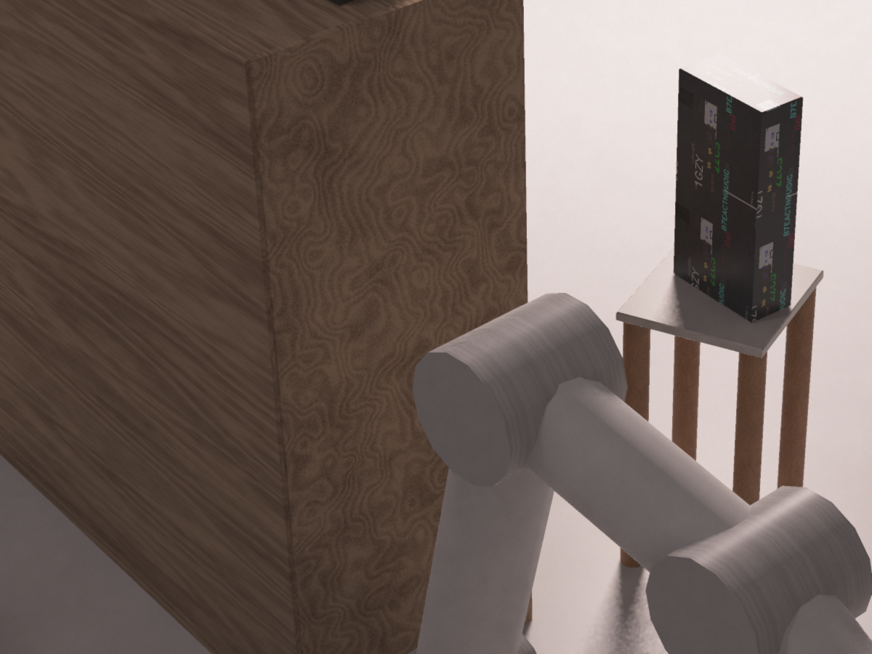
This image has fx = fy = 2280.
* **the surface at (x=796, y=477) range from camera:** 1.8 m
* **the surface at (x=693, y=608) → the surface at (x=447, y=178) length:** 0.4 m
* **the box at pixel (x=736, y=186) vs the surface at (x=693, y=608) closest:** the surface at (x=693, y=608)
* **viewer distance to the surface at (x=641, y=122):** 2.5 m
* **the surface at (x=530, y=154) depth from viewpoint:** 2.4 m
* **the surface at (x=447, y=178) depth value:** 1.5 m
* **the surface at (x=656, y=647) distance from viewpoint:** 1.8 m
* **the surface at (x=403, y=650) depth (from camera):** 1.7 m
